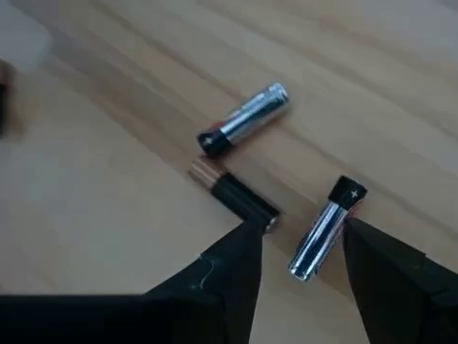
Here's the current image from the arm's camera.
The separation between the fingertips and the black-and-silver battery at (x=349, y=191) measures 3.6cm.
